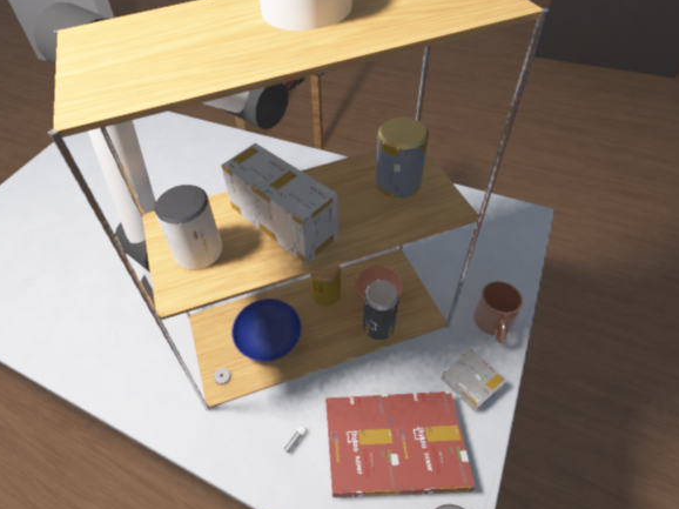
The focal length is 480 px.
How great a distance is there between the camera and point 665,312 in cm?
190.0

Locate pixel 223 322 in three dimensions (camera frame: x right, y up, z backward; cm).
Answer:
(-24.3, -14.3, -100.3)

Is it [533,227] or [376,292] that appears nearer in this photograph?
[376,292]

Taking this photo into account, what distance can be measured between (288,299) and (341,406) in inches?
10.28

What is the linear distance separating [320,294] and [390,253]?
0.706 ft

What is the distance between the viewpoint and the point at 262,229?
73.3 centimetres

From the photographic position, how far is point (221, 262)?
2.304 ft

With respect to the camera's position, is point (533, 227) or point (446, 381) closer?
point (446, 381)

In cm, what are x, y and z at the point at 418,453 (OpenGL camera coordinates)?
(12.7, -32.3, -83.1)

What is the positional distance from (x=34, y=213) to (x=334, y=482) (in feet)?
3.36

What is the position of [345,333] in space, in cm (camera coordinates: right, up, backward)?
(1.1, -15.8, -99.0)

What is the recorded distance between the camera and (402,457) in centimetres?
82.6

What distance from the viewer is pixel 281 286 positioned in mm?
1060

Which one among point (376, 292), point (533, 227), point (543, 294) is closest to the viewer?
point (376, 292)

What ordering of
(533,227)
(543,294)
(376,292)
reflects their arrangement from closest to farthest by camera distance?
(376,292) → (533,227) → (543,294)

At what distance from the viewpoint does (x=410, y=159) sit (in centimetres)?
71.1

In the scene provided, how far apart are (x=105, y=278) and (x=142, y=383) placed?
299 mm

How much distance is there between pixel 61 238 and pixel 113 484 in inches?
33.09

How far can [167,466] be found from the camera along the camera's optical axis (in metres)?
1.54

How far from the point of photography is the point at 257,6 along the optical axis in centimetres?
53.4

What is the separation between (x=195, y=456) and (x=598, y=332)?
154.2 centimetres

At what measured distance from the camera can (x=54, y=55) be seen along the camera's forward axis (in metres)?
0.61
